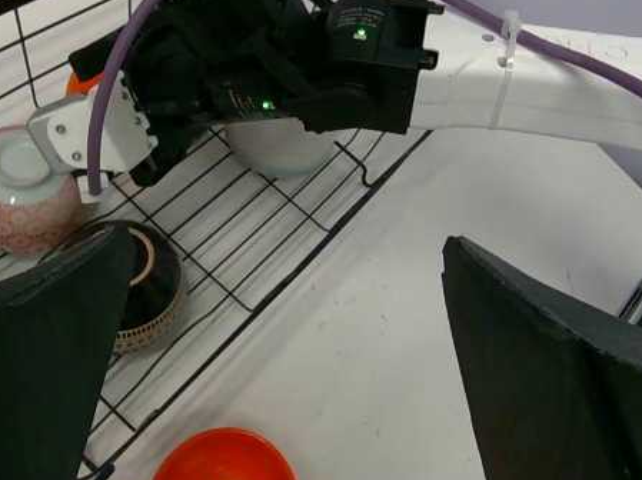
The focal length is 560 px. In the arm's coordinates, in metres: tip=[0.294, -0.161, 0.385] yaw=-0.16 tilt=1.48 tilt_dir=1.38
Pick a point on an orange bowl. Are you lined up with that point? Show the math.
Orange bowl: at (226, 475)
Spot straight below the gripper: (164, 447)
Gap right in the image ≈ 0.048 m
Gap up in the image ≈ -0.020 m
Image right, in the arm's axes = (cos(yaw), sin(yaw)) = (cos(-0.16), sin(-0.16)) = (0.987, -0.159)
Image up, in the arm's axes = (-sin(yaw), cos(yaw)) = (0.159, 0.987)
Move = gap right * image right + gap up * image up = 0.048 * (0.987, -0.159) + (-0.020) * (0.159, 0.987) = (0.044, -0.027) m
Goal = tip + move = (0.294, -0.161) + (0.044, -0.027) = (0.338, -0.188) m
Distance to move = sqrt(0.044^2 + (-0.027)^2) = 0.052 m
Lined up (within 0.02 m)? 0.052 >= 0.02, so no
